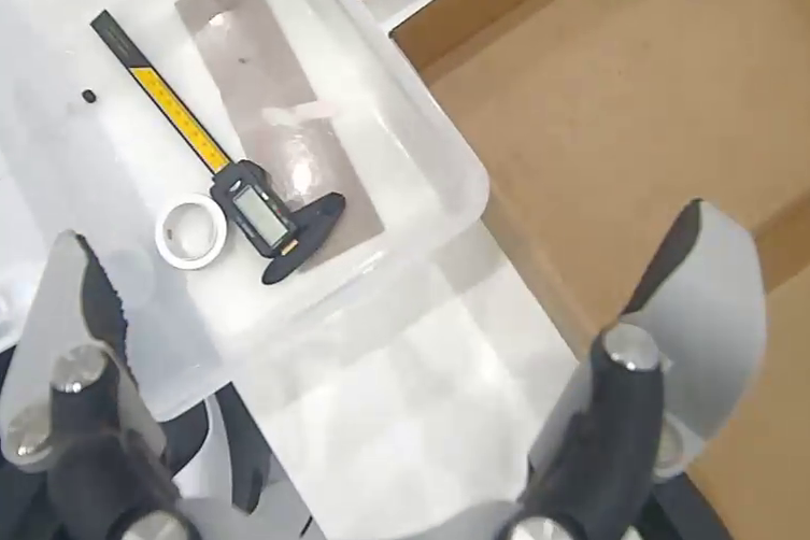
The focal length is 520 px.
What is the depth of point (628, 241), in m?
0.30
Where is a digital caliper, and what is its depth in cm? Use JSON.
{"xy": [174, 113], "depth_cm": 34.7}
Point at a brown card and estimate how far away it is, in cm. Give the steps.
Pixel: (251, 50)
Opposite edges: (238, 137), (317, 95)
Apparent size = √((317 − 238)² + (137 − 95)²) = 89 px
Real size ≈ 6.0 cm
Distance from the camera = focal length × real size / apparent size = 520 × 6.0 / 89 = 35.1 cm
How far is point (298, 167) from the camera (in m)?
0.34
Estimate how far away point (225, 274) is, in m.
0.34
